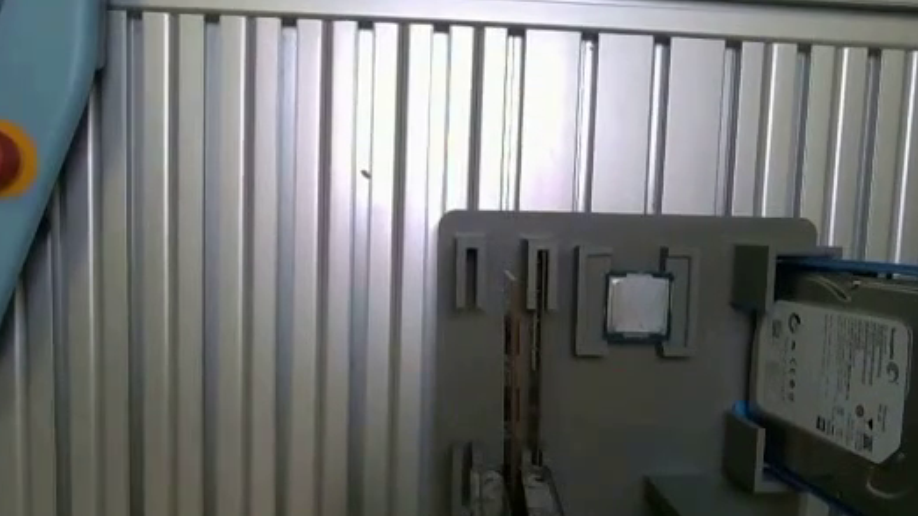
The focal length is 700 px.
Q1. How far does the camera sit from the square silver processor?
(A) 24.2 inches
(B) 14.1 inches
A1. B

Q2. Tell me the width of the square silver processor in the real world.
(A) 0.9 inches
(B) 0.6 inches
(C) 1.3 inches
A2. C

